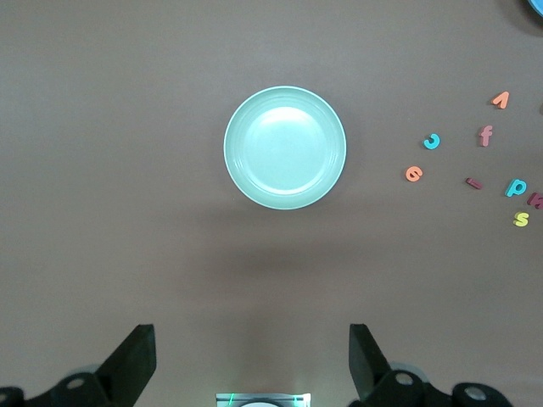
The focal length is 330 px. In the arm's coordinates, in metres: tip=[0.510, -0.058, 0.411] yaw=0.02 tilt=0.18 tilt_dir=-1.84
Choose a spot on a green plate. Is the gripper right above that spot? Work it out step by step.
Green plate: pixel (285, 146)
Where the gripper would land: (280, 181)
Gap right in the picture ≈ 0.010 m
Gap up in the picture ≈ 0.059 m
Picture right, in the arm's axes = (cos(yaw), sin(yaw)) = (cos(0.02), sin(0.02)) = (1.000, 0.020)
Picture up, in the arm's axes = (-sin(yaw), cos(yaw)) = (-0.020, 1.000)
Move = gap right × picture right + gap up × picture up = 0.010 × (1.000, 0.020) + 0.059 × (-0.020, 1.000) = (0.009, 0.059) m
New position = tip + move = (0.510, -0.058) + (0.009, 0.059) = (0.519, 0.001) m
Length of the move = √(0.009² + 0.059²) = 0.060 m
Lined up (within 0.02 m)? 0.060 ≥ 0.02, so no
